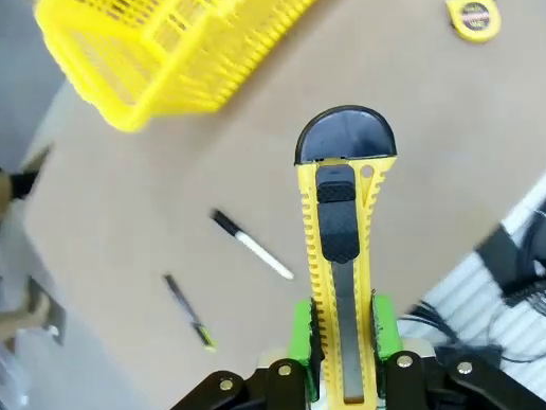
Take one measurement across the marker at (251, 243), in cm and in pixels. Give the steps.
Real size ≈ 13.9 cm
Edges: (212, 212), (292, 276)
Apparent size = √((292 - 212)² + (276 - 212)²) = 102 px
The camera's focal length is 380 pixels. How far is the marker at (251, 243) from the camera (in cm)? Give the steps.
Depth = focal length × real size / apparent size = 380 × 13.9 / 102 = 51.8 cm
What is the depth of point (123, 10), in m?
0.442
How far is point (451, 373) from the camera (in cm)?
9.4
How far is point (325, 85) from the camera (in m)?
0.467
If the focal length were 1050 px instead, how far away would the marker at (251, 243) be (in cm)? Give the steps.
Depth = focal length × real size / apparent size = 1050 × 13.9 / 102 = 143.1 cm
